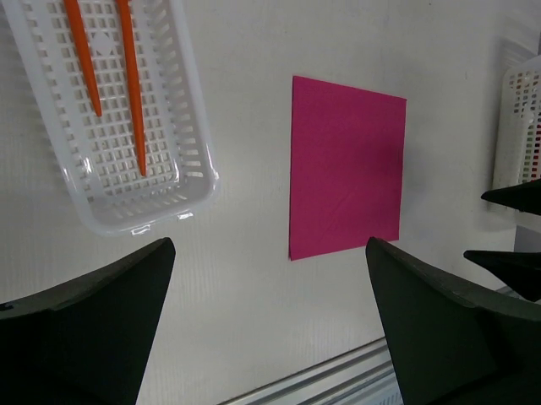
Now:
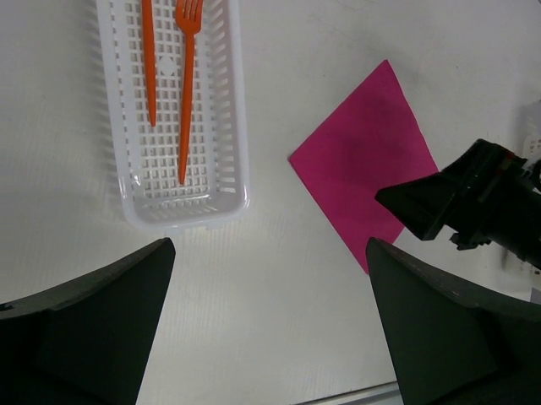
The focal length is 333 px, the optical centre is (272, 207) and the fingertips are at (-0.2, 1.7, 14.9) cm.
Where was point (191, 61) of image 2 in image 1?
[130, 34]
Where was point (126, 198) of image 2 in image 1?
[79, 201]
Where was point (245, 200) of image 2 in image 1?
[215, 183]
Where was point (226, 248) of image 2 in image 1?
[205, 234]
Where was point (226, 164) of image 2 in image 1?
[189, 146]
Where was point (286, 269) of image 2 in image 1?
[271, 245]
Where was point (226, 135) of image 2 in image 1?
[184, 115]
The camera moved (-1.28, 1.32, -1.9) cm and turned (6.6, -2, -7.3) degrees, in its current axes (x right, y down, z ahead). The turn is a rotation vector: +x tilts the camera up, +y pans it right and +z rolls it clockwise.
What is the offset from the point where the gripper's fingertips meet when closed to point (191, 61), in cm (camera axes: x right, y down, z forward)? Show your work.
In image 1: (130, 34)
Lens distortion: small
Corrected for the turn = (130, 34) rotated by (-6.6, 2, 7.3) degrees = (170, 67)
Disparity in x = 170 - 191 = -21 px
Pixels from centre = 170 - 272 = -102 px
Depth = (focal length * move right - pixels from centre * move ahead) / disparity = (333 * (-1.28) - (-102) * (-1.9)) / (-21) = (-426.24 - 193.8) / (-21) = -620.04 / (-21) = 29.5 cm
Right of the camera ≈ -7.3 cm
Down from the camera ≈ -13.1 cm
From the fingertips = (right, down, depth) - fingertips = (-7.3, -13.1, 29.5) - (-0.2, 1.7, 14.9) = (-7.1, -14.8, 14.6) cm
Would closing now pinch that exact spot? no
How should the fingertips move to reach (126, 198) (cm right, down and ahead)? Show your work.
In image 1: (79, 201)
Lens distortion: small
Corrected for the turn = (79, 201) rotated by (-6.6, 2, 7.3) degrees = (94, 216)
Disparity in x = 94 - 126 = -32 px
Pixels from centre = 94 - 272 = -178 px
Depth = (focal length * move right - pixels from centre * move ahead) / disparity = (333 * (-1.28) - (-178) * (-1.9)) / (-32) = (-426.24 - 338.2) / (-32) = -764.44 / (-32) = 23.9 cm
Right of the camera = (x - centre x) * depth / focal length = (126 - 272) * 23.9 / 333 = -10.5 cm
Down from the camera = (y - centre y) * depth / focal length = (198 - 207) * 23.9 / 333 = -0.6 cm
From the fingertips = (right, down, depth) - fingertips = (-10.5, -0.6, 23.9) - (-0.2, 1.7, 14.9) = (-10.3, -2.3, 9.0) cm
Would closing now pinch that exact spot? no
